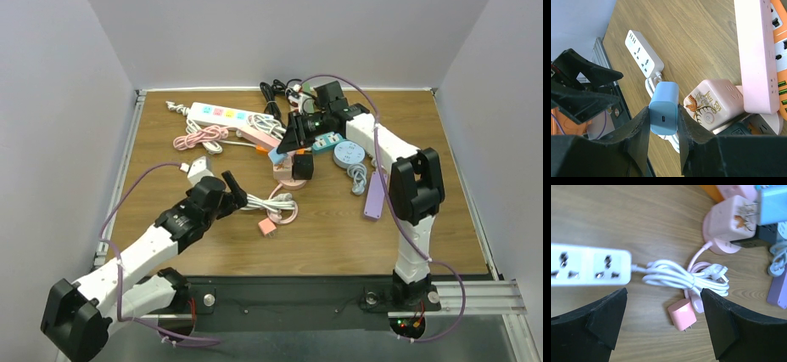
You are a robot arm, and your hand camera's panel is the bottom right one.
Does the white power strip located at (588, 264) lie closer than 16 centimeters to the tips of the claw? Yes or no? yes
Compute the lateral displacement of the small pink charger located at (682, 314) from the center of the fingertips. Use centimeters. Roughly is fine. About 3 centimeters right.
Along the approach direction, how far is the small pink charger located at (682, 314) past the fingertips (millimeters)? About 24 millimeters, forward only.
